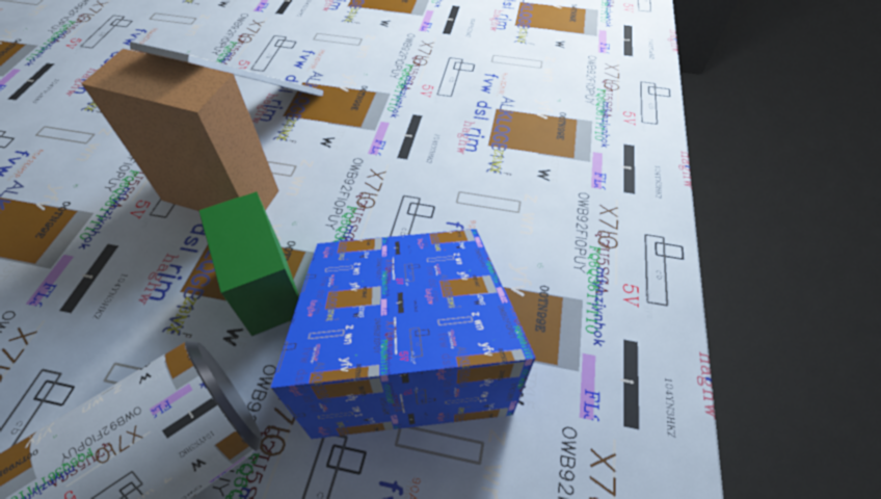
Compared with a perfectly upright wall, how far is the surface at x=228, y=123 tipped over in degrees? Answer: 0
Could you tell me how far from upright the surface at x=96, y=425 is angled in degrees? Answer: 83
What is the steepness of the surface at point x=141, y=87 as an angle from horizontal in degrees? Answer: 0
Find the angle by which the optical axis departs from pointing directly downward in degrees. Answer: 35
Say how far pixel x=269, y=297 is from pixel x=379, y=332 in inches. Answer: 3.7
